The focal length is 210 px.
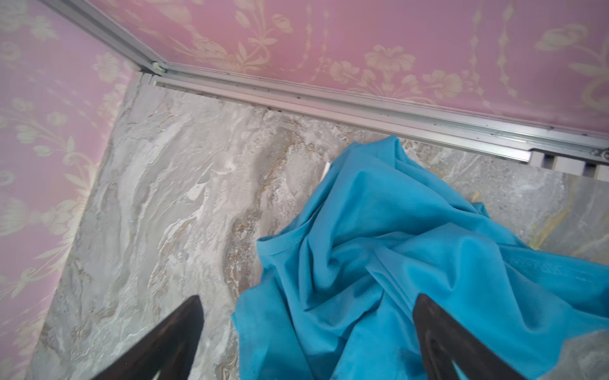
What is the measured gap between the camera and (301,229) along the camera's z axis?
21.5cm

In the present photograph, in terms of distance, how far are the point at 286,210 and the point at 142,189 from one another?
0.874 feet

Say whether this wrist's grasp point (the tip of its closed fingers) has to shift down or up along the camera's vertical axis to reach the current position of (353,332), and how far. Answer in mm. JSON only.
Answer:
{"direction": "down", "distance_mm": 74}

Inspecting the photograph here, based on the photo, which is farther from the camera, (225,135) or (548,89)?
(225,135)

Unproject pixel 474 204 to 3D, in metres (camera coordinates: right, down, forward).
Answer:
(0.155, 0.017, 0.196)

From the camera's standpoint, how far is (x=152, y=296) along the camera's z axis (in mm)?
319

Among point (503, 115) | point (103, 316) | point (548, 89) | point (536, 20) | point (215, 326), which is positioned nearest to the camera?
point (536, 20)

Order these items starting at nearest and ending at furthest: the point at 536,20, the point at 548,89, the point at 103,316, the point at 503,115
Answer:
the point at 536,20 < the point at 548,89 < the point at 503,115 < the point at 103,316

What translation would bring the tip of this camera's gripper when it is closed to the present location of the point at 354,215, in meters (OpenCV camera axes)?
(0.046, -0.024, 0.105)

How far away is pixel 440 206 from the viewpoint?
17.3 centimetres

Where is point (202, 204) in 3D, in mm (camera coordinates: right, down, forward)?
(-150, 27, 313)

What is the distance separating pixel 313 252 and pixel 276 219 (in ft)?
0.286

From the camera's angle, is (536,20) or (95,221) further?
(95,221)

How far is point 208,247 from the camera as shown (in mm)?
299

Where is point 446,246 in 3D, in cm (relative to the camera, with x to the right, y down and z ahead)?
(9.9, 4.1, 15.0)

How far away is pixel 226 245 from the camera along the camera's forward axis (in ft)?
0.952

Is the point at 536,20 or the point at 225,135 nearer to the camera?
the point at 536,20

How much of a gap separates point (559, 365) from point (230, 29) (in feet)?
1.507

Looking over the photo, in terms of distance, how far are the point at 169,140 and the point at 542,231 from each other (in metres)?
0.478

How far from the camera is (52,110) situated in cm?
35.5

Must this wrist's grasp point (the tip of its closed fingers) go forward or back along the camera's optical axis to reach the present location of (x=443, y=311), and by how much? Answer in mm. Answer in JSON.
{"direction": "back", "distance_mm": 19}

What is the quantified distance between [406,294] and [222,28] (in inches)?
13.59

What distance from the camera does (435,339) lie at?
71 mm

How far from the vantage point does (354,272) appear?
0.645 feet

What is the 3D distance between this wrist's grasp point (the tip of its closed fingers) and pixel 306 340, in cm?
15.2

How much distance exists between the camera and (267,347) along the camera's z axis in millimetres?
210

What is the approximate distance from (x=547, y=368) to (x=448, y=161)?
156 mm
